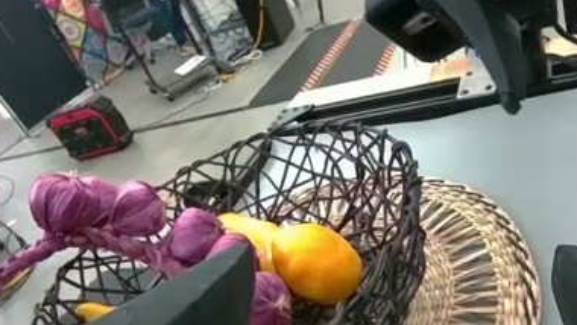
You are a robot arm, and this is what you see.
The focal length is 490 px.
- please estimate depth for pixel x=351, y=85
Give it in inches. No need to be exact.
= 31
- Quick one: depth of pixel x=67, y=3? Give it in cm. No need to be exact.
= 501
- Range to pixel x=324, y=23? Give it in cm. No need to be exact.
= 425
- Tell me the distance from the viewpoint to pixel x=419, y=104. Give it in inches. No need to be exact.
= 25
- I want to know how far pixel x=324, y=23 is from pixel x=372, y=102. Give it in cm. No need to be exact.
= 371
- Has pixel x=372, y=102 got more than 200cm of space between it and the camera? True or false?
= false
